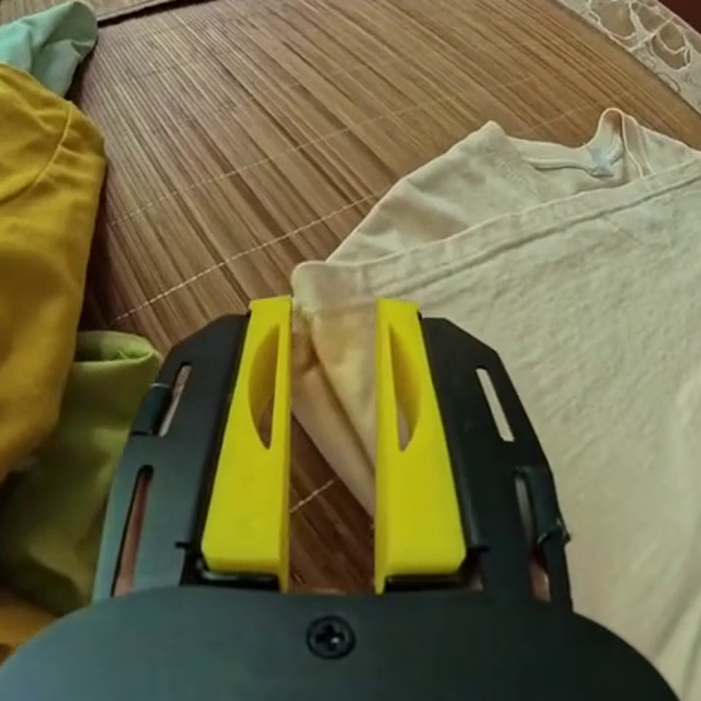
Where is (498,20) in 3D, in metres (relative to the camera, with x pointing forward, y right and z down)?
(0.496, 0.237, -0.502)

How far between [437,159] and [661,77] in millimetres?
715

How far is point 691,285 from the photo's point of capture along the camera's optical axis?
317 mm

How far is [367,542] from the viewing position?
20.0 cm

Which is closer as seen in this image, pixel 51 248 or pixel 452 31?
pixel 51 248

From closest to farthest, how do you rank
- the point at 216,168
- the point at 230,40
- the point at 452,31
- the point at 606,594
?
1. the point at 606,594
2. the point at 216,168
3. the point at 230,40
4. the point at 452,31

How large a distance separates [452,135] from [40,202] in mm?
324

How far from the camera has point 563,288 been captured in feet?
0.903

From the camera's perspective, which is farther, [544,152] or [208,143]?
[544,152]

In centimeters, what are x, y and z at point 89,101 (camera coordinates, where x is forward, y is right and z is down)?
(27.5, -22.5, -20.9)

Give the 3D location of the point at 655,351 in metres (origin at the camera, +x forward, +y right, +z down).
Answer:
(0.274, 0.235, 0.006)

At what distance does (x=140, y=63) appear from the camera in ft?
0.996

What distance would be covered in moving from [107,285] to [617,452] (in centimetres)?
33.2

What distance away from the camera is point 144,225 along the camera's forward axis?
24.4 centimetres

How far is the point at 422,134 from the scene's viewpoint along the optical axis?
32.9cm

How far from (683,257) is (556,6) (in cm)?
67.2

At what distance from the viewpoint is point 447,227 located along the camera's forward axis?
0.273 m

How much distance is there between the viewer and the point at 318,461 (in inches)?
8.28

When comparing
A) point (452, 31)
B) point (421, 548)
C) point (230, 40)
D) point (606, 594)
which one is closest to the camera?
point (421, 548)

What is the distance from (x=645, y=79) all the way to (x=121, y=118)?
83.6 cm

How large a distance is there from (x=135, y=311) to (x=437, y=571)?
218 mm

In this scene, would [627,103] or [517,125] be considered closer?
[517,125]

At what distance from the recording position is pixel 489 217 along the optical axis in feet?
0.940
